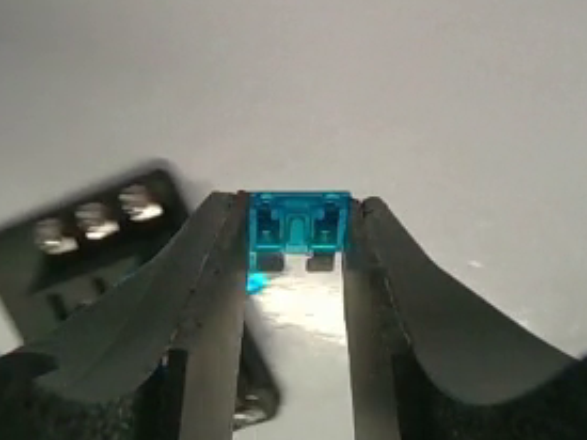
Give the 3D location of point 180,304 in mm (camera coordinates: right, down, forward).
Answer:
(-12, 9, 95)

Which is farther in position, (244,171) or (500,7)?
(244,171)

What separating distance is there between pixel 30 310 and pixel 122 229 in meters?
0.05

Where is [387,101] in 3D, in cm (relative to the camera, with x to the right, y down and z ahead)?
(2.5, -3.2, 22.2)

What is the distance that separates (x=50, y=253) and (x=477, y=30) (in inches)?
5.45

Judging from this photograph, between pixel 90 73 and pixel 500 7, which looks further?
pixel 90 73

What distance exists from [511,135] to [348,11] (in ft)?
0.18

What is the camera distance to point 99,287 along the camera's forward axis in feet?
0.78

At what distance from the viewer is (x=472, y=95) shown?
0.713 ft

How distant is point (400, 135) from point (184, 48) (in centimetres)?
6.3

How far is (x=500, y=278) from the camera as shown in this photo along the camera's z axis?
0.24 m

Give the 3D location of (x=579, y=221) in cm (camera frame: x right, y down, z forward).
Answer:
(7.7, 0.0, 22.6)

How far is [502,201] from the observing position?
0.23 meters

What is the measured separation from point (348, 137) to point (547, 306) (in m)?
0.07

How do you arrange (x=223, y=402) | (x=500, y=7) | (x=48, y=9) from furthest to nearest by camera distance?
(x=48, y=9) → (x=500, y=7) → (x=223, y=402)

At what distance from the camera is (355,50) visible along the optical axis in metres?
0.22

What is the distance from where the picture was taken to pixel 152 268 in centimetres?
10.7

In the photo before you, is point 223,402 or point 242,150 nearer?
point 223,402

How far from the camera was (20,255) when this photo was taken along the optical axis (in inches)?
10.11

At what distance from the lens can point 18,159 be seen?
24.9cm

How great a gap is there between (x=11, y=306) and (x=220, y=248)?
169 millimetres

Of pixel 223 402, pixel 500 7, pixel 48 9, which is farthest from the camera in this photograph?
pixel 48 9

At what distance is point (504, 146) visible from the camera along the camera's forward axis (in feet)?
0.73
